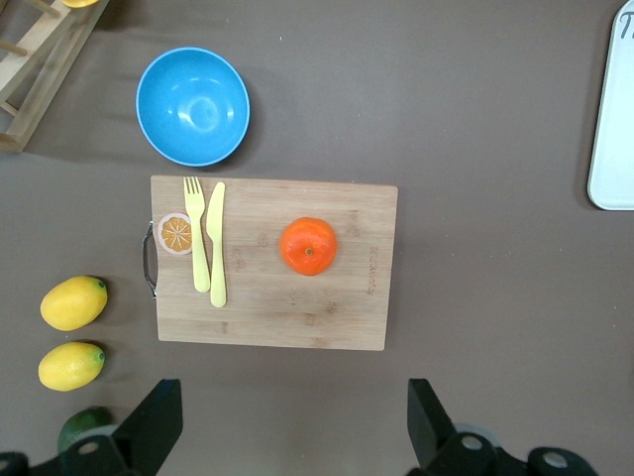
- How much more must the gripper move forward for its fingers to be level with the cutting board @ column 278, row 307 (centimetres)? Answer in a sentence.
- Only counting the approach direction, the cutting board @ column 278, row 307 is forward of the fingertip plane by 38.0 cm.
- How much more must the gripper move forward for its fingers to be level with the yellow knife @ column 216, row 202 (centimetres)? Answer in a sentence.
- Only counting the approach direction, the yellow knife @ column 216, row 202 is forward of the fingertip plane by 36.1 cm.
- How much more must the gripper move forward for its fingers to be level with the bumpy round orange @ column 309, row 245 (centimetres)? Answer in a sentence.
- Only counting the approach direction, the bumpy round orange @ column 309, row 245 is forward of the fingertip plane by 31.0 cm.
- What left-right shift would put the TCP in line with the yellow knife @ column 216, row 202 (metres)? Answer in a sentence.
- The sideways correction needed to align the end effector with the yellow knife @ column 216, row 202 is 0.130 m left.
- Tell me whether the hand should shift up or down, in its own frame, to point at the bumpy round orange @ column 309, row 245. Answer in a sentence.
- In gripper coordinates, pointing straight at the bumpy round orange @ column 309, row 245 requires the gripper to move up.
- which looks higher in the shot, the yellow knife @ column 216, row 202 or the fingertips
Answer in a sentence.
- The yellow knife @ column 216, row 202 is higher in the shot.
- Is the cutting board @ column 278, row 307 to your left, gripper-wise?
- yes
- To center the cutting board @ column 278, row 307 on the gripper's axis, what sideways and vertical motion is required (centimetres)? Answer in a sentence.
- The sideways and vertical offset from the gripper's axis to the cutting board @ column 278, row 307 is 4.9 cm left and 6.5 cm down.
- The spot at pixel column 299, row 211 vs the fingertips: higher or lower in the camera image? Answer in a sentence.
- In the camera image, the spot at pixel column 299, row 211 appears higher than the fingertips.
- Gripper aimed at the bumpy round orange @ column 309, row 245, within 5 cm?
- yes
